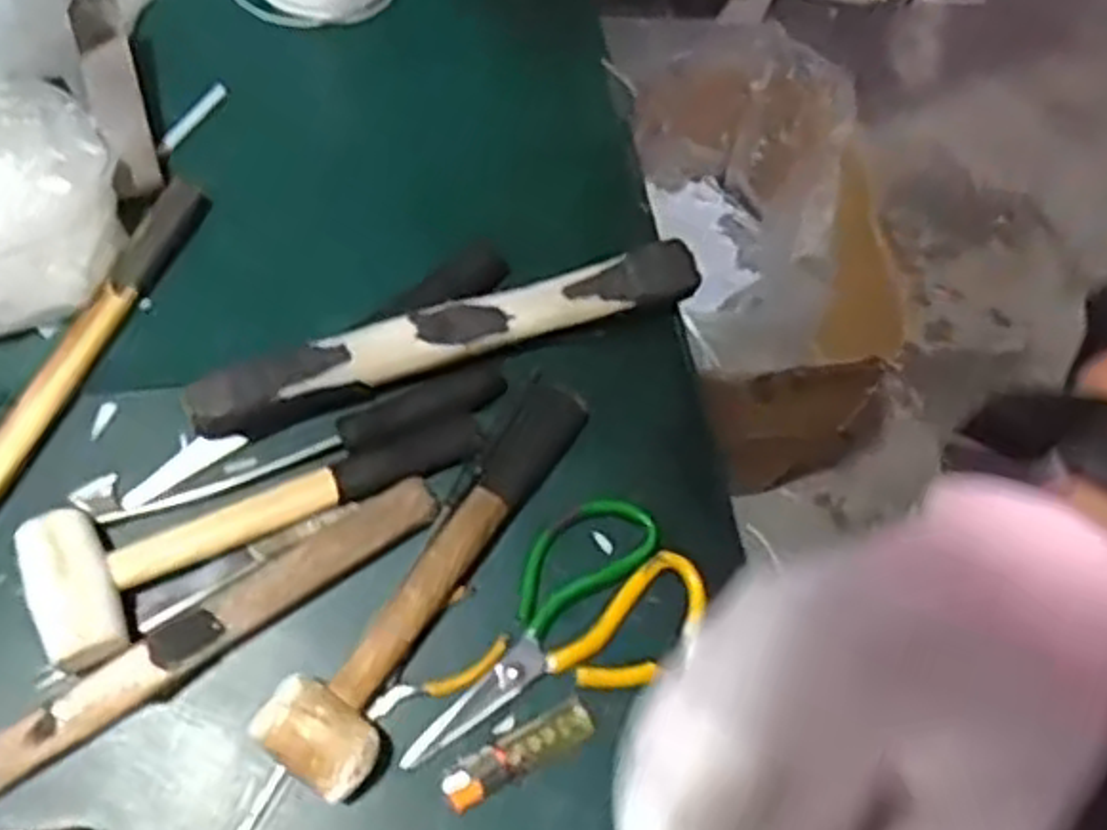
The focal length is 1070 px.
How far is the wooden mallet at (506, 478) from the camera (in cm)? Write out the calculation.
Edges: (585, 409), (284, 770)
Physical span ~ 25.8 cm
Span in the image = sqrt((585 - 284)**2 + (770 - 409)**2) = 470 px
Depth = focal length * physical span / span in the image = 1070 * 25.8 / 470 = 58.7 cm
